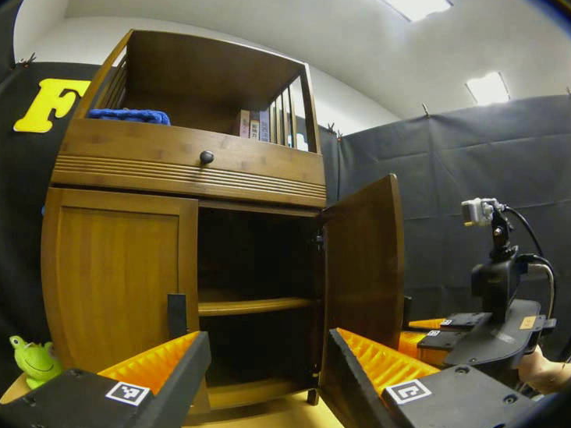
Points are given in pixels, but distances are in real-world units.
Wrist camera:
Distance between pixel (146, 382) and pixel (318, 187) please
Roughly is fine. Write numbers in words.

Fifty-four centimetres

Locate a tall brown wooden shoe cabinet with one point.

(188, 245)

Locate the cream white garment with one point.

Not found

